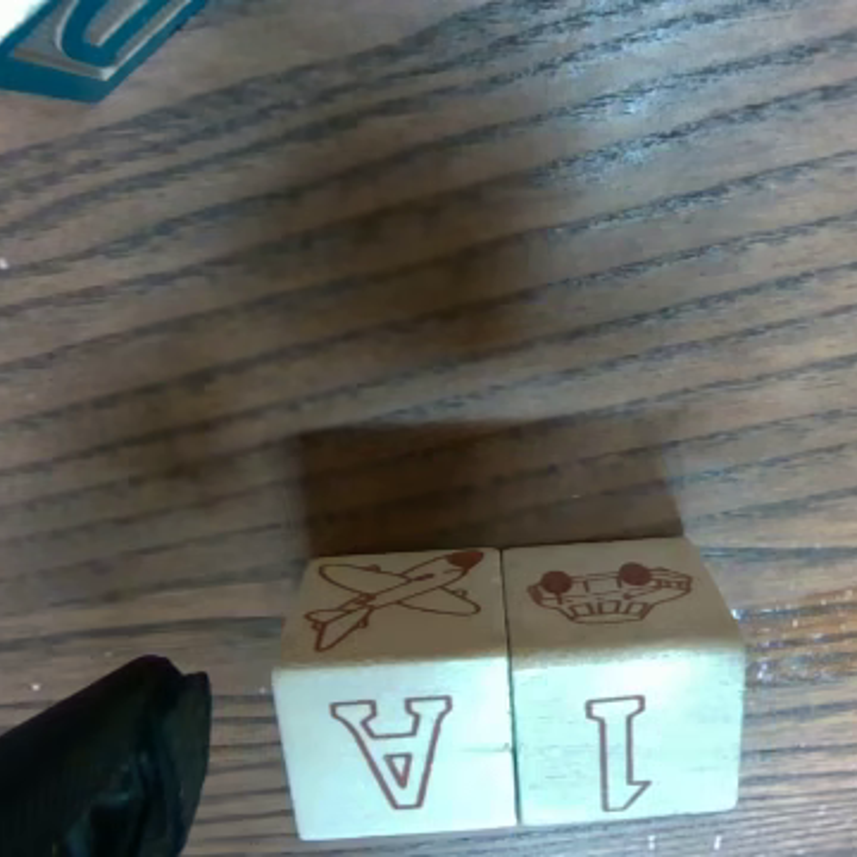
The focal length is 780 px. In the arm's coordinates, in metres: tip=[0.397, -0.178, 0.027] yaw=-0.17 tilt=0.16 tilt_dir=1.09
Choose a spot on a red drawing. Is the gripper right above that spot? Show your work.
Red drawing: pixel (410, 586)
Where the gripper would land: (504, 687)
Gap right in the picture ≈ -0.013 m
Gap up in the picture ≈ 0.005 m
Picture right, in the arm's axes = (cos(yaw), sin(yaw)) = (cos(-0.17), sin(-0.17)) = (0.986, -0.169)
Picture up, in the arm's axes = (-sin(yaw), cos(yaw)) = (0.169, 0.986)
Move = gap right × picture right + gap up × picture up = -0.013 × (0.986, -0.169) + 0.005 × (0.169, 0.986) = (-0.012, 0.007) m
Goal = tip + move = (0.397, -0.178) + (-0.012, 0.007) = (0.385, -0.171) m
Distance to move = √((-0.012)² + 0.007²) = 0.014 m
Lined up (within 0.02 m)? 0.014 < 0.02, so yes
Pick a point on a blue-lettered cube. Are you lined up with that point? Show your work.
Blue-lettered cube: pixel (58, 48)
Where the gripper would land: (504, 687)
Gap right in the picture ≈ -0.047 m
Gap up in the picture ≈ 0.075 m
Picture right, in the arm's axes = (cos(yaw), sin(yaw)) = (cos(-0.17), sin(-0.17)) = (0.986, -0.169)
Picture up, in the arm's axes = (-sin(yaw), cos(yaw)) = (0.169, 0.986)
Move = gap right × picture right + gap up × picture up = -0.047 × (0.986, -0.169) + 0.075 × (0.169, 0.986) = (-0.034, 0.082) m
Goal = tip + move = (0.397, -0.178) + (-0.034, 0.082) = (0.363, -0.096) m
Distance to move = √((-0.034)² + 0.082²) = 0.089 m
Lined up (within 0.02 m)? 0.089 ≥ 0.02, so no
